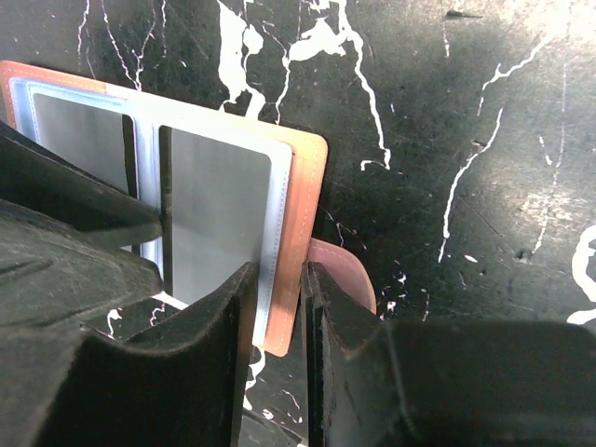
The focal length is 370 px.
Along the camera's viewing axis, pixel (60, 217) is 5.9in out.
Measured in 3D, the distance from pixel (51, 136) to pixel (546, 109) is 7.7in.
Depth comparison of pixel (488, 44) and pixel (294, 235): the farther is pixel (294, 235).
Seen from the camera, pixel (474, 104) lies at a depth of 4.3in.
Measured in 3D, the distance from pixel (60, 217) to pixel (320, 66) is 4.8in.
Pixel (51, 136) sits 6.6in from the camera.
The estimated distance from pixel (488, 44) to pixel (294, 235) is 3.4in.
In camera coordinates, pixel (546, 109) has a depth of 4.1in.
